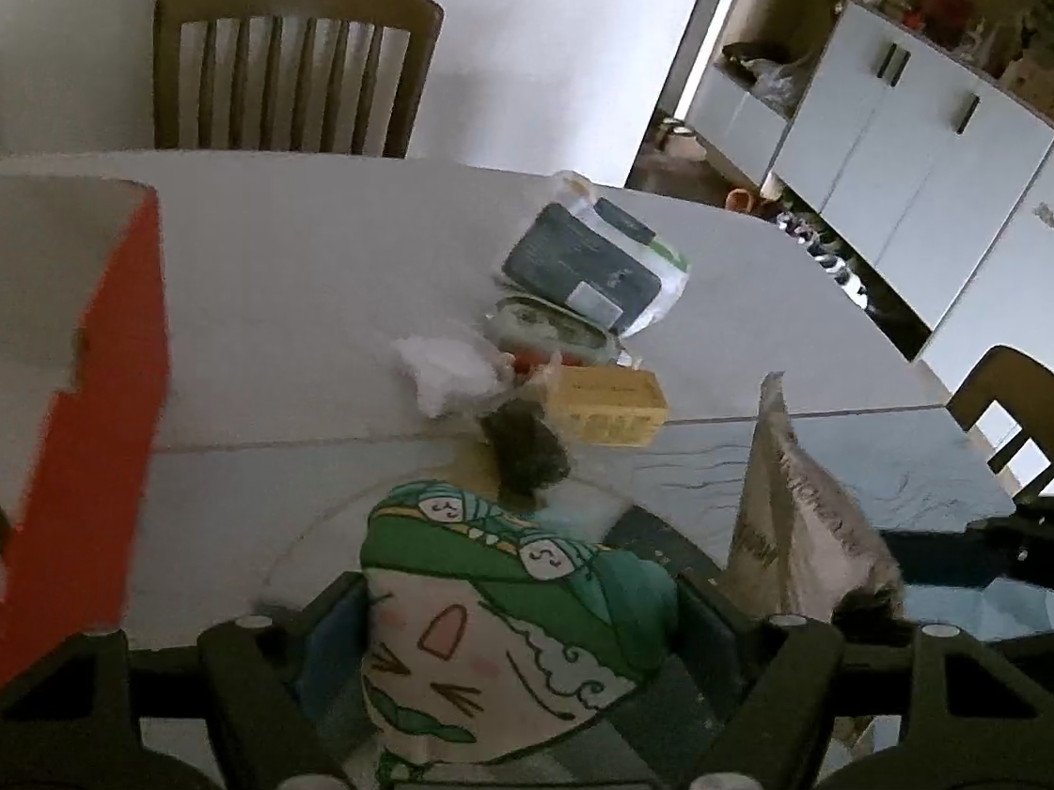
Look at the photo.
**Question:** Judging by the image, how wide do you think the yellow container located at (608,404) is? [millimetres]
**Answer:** My estimate is 40 millimetres.

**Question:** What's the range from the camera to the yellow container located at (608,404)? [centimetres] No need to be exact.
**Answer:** The depth is 35 centimetres.

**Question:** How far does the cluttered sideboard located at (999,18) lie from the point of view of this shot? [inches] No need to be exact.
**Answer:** 68 inches from the camera.

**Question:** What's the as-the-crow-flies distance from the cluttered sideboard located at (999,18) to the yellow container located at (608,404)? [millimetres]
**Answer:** About 2528 millimetres apart.

